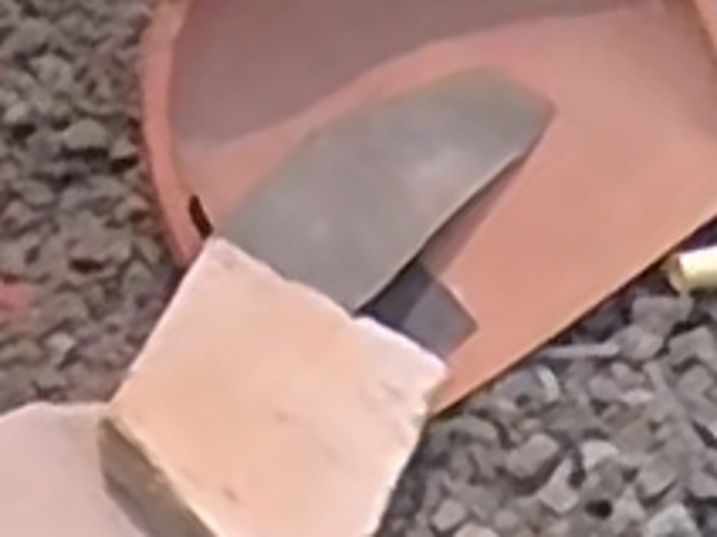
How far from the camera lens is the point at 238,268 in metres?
1.325

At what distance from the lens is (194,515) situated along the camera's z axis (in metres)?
1.232

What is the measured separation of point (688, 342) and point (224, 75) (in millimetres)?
385

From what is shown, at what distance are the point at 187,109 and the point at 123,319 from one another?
16.0cm

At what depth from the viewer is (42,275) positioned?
143.7 centimetres

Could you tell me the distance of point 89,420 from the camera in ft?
4.230

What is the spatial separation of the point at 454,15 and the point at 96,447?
1.405 ft

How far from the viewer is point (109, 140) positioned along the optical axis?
1470 millimetres

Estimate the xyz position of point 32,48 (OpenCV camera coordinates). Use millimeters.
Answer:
(-256, -173, 1515)

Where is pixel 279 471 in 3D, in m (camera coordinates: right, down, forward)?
(-0.052, 0.132, 1.266)

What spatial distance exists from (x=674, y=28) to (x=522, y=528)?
0.381 m

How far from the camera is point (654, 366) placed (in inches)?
53.81

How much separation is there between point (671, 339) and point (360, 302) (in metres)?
0.225

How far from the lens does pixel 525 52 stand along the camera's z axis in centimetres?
143.6

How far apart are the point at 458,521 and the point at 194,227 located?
0.956 feet

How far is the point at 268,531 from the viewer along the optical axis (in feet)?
4.062

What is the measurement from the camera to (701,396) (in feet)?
4.409

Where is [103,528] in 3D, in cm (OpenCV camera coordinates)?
(-16.5, 16.8, 125.7)
